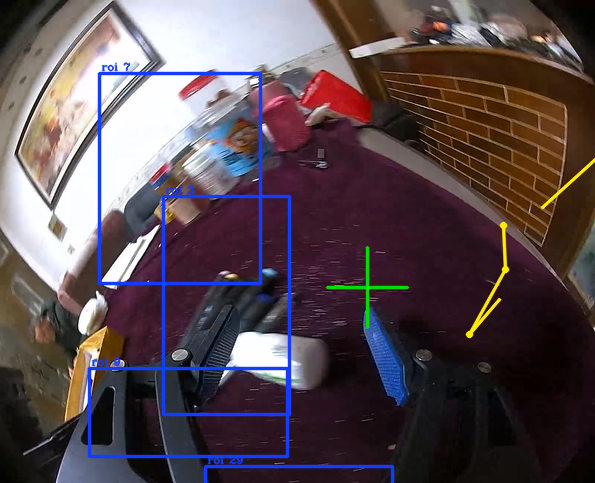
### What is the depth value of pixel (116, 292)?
Approx. 48.2 centimeters.

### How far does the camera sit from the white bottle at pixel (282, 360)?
Approx. 12.3 centimeters.

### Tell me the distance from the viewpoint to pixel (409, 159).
Approx. 23.2 centimeters.

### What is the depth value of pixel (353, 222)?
Approx. 21.7 centimeters.

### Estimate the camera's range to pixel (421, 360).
Approx. 6.9 centimeters.

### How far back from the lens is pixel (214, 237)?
Approx. 34.7 centimeters.

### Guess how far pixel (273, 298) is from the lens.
Approx. 19.7 centimeters.

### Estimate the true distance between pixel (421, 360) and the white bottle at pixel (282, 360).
Approx. 8.1 centimeters.

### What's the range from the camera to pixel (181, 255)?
Approx. 37.4 centimeters.

